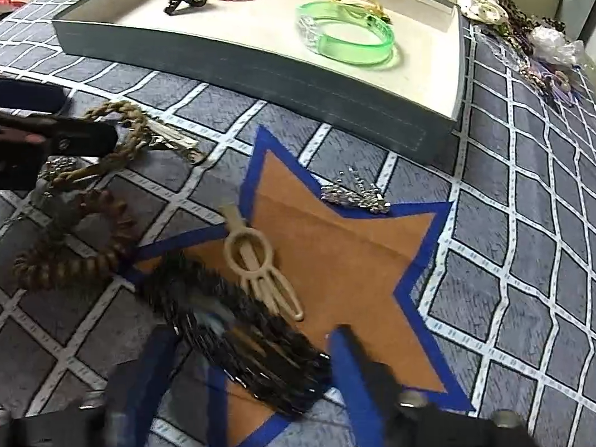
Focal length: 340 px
Considering only width, is the long black beaded hair clip @ (270, 358) too wide to pass between fingers opened to 50 millimeters? Reply YES or NO.
NO

Which horizontal direction in the frame leads the long black beaded hair clip @ (270, 358) to the cream tray @ (403, 104)?
Right

With the cream tray @ (403, 104) as the fixed target, is the long black beaded hair clip @ (270, 358) moved down or up in the image?
Up

